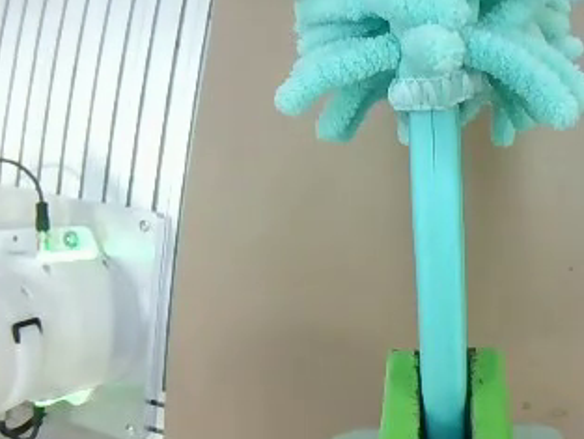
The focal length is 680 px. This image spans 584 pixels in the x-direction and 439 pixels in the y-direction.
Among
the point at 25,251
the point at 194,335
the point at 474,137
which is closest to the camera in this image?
the point at 474,137

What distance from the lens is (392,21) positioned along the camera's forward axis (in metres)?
0.110

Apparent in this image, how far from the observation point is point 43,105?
27.31 inches

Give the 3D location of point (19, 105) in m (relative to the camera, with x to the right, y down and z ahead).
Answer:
(-0.308, -0.122, 0.705)

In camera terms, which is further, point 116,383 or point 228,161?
point 116,383

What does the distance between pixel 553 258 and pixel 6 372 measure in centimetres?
41.2

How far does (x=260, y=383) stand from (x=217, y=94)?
0.211 m

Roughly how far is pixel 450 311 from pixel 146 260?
1.814 feet

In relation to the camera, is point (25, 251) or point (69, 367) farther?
point (25, 251)

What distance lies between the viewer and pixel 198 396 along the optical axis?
1.635ft

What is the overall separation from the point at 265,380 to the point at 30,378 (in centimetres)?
20.0

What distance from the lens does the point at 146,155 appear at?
25.82 inches

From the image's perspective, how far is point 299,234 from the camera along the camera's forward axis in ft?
1.529

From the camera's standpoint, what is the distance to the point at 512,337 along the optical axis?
1.391ft

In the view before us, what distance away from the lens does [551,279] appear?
41.4cm

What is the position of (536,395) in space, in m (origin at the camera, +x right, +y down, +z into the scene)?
(0.161, 0.120, 0.420)

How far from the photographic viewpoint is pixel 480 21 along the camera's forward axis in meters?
0.110

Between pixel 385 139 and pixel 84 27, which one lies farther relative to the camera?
pixel 84 27

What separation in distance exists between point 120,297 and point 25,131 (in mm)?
223

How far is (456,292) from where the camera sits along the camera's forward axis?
12.1 cm

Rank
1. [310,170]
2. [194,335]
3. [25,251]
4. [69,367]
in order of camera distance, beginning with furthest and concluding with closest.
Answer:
[25,251] > [69,367] > [194,335] > [310,170]

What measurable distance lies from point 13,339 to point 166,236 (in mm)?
193

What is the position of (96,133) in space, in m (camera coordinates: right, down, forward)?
(-0.204, -0.086, 0.673)
